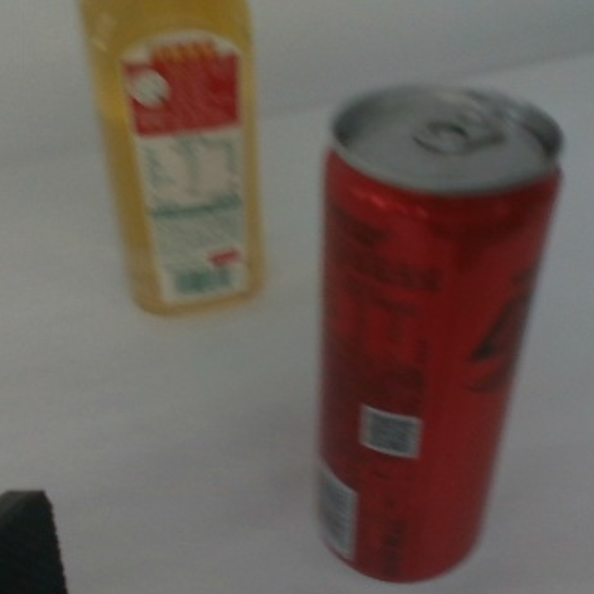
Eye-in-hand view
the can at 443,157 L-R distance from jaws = 1.7 centimetres right
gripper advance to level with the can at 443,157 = 8.9 centimetres
